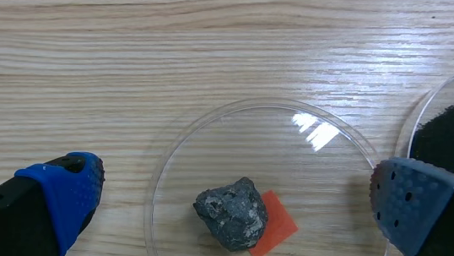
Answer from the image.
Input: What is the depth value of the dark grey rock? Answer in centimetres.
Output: 11.7 cm
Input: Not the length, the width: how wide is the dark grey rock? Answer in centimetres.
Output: 2.2 cm
